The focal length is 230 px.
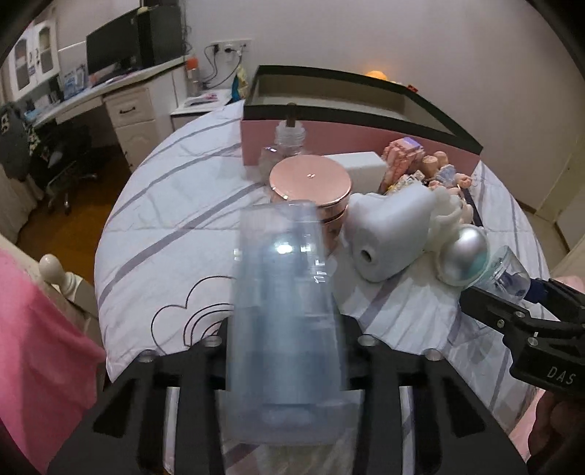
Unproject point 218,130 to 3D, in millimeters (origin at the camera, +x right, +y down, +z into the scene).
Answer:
(-83, -133, 241)

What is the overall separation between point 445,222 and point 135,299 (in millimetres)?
201

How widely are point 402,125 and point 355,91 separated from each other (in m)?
0.231

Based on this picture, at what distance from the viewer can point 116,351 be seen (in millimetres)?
92

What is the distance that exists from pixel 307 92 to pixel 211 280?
1.181 feet

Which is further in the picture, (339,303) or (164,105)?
(164,105)

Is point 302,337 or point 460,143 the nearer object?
point 302,337

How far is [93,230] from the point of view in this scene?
3.249ft

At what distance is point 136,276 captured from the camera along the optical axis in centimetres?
12.1

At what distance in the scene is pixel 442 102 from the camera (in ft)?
3.425

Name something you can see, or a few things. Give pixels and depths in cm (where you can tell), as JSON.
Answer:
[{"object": "clear plastic tub", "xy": [287, 299]}, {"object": "little bottle", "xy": [288, 135], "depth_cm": 14.4}]

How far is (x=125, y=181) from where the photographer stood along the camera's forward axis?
1249mm

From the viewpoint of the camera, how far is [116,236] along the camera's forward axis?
0.139 meters

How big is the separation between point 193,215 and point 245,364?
12.1 cm

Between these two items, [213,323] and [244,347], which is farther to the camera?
[213,323]

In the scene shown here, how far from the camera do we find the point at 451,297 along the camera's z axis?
4.94 inches

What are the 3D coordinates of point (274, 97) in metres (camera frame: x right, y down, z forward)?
(-0.021, -0.239, 0.321)

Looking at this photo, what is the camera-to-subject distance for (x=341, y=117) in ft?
0.547
